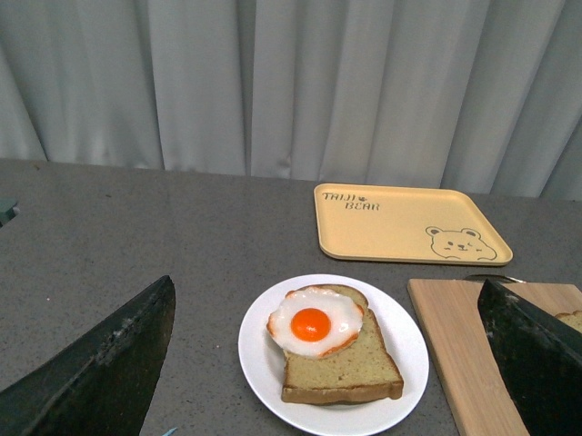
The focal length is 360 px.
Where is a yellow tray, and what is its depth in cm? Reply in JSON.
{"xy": [366, 222], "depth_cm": 63.6}
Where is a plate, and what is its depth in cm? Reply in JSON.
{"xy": [261, 358], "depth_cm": 36.7}
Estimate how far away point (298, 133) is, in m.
0.705
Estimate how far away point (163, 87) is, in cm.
66.0
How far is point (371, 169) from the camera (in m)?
0.744
